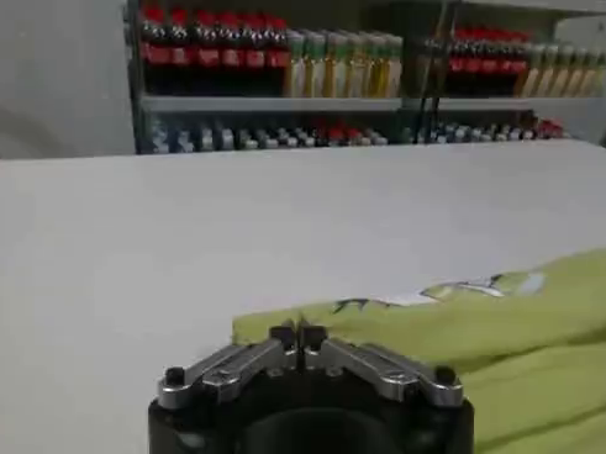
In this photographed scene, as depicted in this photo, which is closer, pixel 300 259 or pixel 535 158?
pixel 300 259

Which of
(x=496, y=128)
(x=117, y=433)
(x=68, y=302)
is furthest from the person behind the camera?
(x=496, y=128)

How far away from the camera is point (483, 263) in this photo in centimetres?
38.8

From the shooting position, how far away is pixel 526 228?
1.520ft

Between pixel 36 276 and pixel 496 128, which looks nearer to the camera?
pixel 36 276

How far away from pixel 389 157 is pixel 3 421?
1.877ft

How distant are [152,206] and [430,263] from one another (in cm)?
28.6

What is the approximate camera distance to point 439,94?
4.668ft

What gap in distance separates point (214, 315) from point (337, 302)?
0.090 m

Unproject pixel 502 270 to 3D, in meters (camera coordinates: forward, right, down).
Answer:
(0.380, 0.180, 0.040)

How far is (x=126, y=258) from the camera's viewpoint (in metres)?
0.339

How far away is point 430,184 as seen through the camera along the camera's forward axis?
1.828 ft

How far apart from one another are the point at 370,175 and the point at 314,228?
0.184 meters

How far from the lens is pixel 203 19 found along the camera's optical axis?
3.928 feet

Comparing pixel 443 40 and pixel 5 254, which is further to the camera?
pixel 443 40

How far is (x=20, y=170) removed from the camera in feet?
1.567

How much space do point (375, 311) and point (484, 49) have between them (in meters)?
1.556

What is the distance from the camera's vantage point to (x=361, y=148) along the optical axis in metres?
0.673

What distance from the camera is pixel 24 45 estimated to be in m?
1.465

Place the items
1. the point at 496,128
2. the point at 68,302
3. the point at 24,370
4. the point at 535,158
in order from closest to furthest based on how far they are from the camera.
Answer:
1. the point at 24,370
2. the point at 68,302
3. the point at 535,158
4. the point at 496,128

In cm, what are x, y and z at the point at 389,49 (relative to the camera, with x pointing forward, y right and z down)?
(140.3, 28.9, -59.8)

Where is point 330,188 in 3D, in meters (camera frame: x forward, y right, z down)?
(0.514, 0.033, -0.048)

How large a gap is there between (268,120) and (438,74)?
0.612 meters
